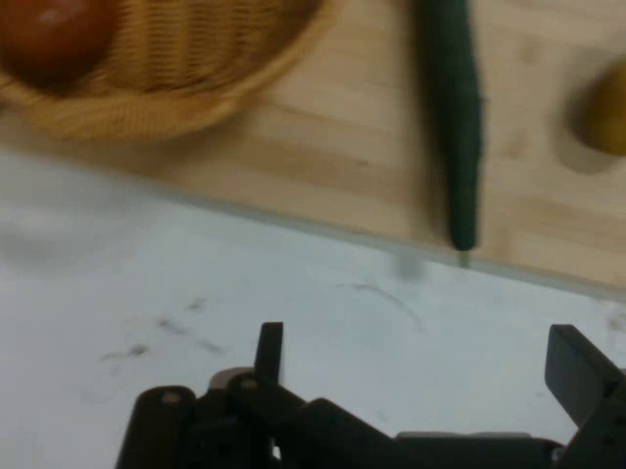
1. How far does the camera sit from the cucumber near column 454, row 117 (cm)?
37.8 centimeters
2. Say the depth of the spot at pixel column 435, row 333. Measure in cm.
37.9 centimeters
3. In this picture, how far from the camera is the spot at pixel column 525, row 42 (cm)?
41.7 centimeters
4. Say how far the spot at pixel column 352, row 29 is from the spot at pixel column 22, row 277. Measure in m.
0.272 meters
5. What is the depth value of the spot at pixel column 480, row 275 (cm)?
38.7 centimeters
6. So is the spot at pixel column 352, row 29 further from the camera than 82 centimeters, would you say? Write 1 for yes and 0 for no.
0
